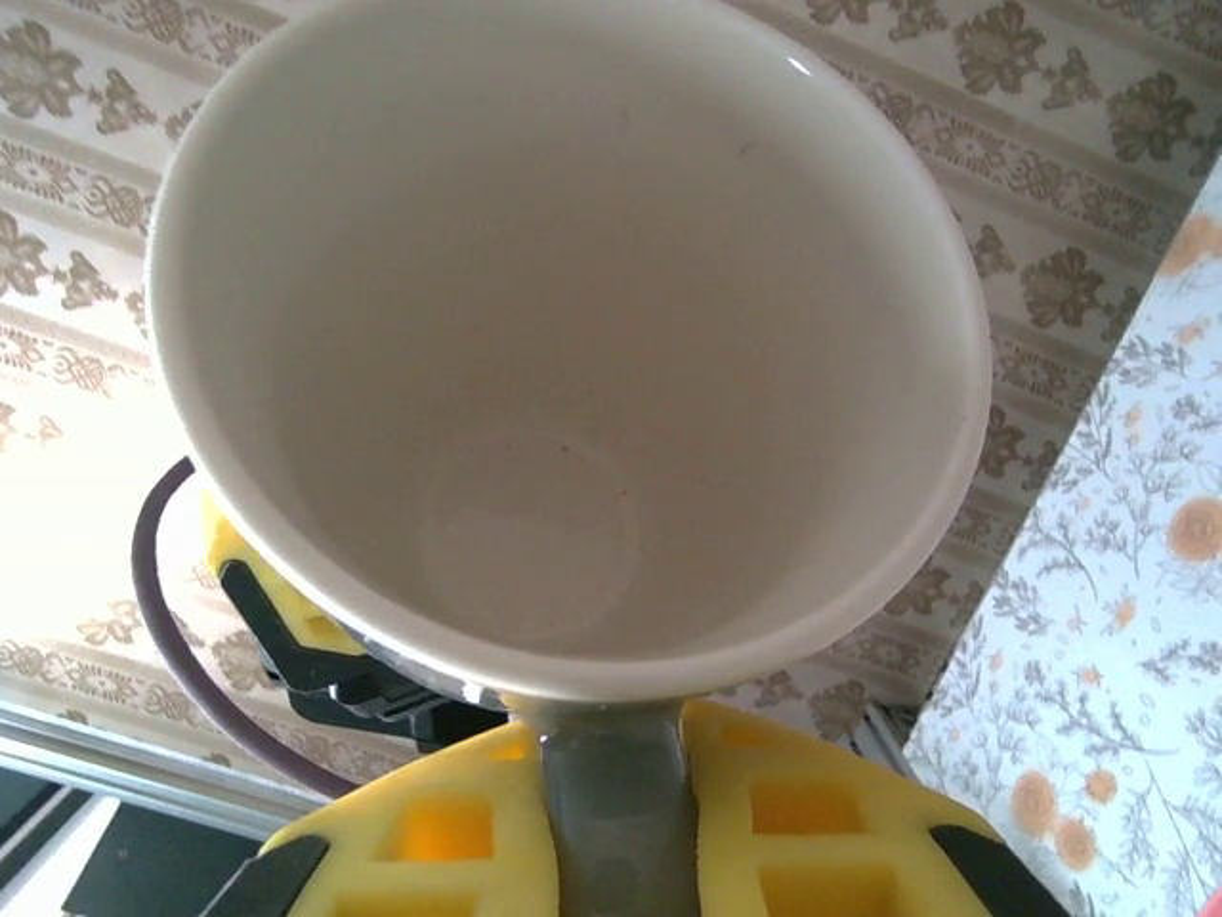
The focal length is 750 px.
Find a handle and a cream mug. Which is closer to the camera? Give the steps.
Handle: at (617, 788), depth ~ 6.8 cm
Cream mug: at (569, 333), depth ~ 11.6 cm
Compare the depths: 6.8 < 11.6
Closer: handle
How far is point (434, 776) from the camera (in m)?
0.072
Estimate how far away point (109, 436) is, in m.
0.625
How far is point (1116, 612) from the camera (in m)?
0.473
